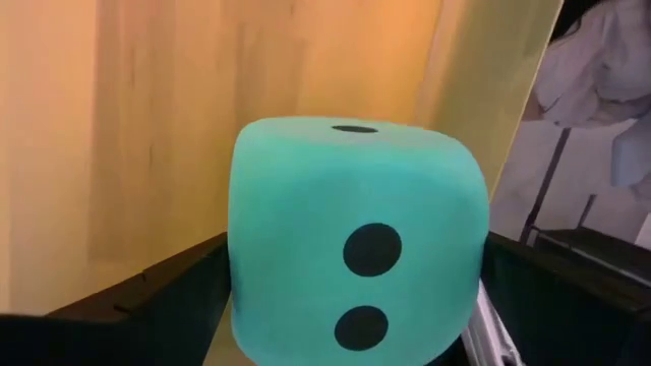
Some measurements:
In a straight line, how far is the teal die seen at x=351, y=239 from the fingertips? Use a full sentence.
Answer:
The teal die seen at x=351, y=239 is located 2.3 cm from the end effector's fingertips.
